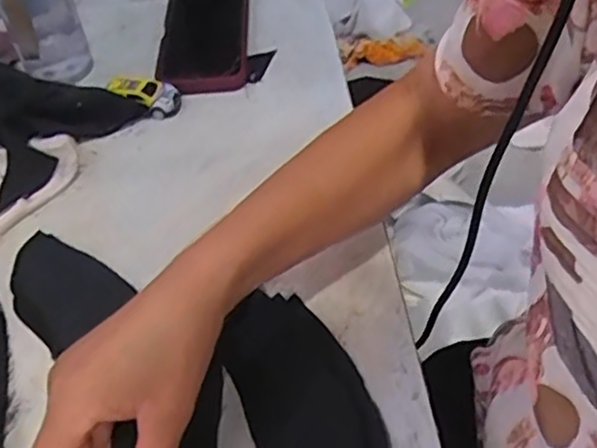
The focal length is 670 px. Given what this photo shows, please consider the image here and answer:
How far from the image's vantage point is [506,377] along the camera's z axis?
0.451 metres

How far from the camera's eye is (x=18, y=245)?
47.7 cm

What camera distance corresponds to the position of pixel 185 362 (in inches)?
12.22

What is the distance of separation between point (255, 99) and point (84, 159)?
0.151m

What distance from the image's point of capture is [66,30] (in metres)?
0.589

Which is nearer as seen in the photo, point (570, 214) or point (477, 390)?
point (570, 214)

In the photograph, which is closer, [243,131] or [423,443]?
[423,443]

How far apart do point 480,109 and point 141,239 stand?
0.806 ft

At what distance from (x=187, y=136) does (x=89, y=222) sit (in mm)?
110

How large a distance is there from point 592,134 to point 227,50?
0.396 m

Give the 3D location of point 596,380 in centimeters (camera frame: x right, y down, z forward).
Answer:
(12.4, 6.5, 28.1)

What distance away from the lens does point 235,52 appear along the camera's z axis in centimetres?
58.7

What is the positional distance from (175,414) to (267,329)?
0.119 metres

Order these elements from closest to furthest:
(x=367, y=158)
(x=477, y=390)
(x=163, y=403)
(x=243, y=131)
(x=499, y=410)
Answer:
(x=163, y=403), (x=367, y=158), (x=499, y=410), (x=477, y=390), (x=243, y=131)

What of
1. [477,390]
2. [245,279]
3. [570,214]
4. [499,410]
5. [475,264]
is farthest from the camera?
[475,264]

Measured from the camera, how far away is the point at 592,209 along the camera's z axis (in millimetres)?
257

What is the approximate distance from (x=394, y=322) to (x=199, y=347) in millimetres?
150

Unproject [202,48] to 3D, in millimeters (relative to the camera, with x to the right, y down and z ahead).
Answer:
(-86, -157, 601)

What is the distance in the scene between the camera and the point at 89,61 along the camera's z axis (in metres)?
0.612

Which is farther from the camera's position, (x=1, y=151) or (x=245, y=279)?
(x=1, y=151)

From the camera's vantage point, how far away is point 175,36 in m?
0.614

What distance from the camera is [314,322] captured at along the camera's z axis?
421 mm

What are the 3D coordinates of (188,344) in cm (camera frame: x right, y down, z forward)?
(-5.1, 5.6, 31.1)
